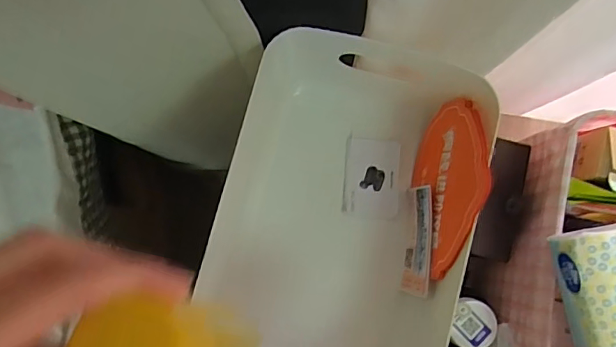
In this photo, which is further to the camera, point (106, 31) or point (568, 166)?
point (106, 31)

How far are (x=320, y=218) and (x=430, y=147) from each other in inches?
5.08

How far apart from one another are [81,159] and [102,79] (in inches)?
9.41

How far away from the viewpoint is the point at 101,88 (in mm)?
856

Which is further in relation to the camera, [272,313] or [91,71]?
[91,71]

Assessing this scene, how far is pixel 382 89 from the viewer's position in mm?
504

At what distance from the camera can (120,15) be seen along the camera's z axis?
83.4cm

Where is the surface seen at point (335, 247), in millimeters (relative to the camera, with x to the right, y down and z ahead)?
(27, 74, 494)

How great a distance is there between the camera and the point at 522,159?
0.420 m

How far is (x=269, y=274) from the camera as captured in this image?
480 millimetres

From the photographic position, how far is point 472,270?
1.646 ft

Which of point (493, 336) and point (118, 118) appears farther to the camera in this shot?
point (118, 118)

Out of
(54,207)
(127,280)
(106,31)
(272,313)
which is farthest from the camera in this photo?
(106,31)

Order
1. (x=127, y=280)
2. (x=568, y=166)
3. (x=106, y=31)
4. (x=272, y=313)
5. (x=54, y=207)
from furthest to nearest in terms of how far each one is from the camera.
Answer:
1. (x=106, y=31)
2. (x=54, y=207)
3. (x=272, y=313)
4. (x=568, y=166)
5. (x=127, y=280)

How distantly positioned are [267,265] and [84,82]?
552mm

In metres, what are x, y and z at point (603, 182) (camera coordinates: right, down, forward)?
(0.215, 0.007, 0.360)

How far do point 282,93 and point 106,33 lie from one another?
0.486 meters

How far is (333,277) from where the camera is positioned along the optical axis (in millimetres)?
487

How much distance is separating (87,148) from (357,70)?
1.331 feet

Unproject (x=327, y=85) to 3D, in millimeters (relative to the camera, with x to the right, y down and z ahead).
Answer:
(20, -89, 501)

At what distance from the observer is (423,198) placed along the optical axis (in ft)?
1.518

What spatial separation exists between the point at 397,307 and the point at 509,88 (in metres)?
0.227

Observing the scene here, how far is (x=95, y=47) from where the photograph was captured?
32.46 inches
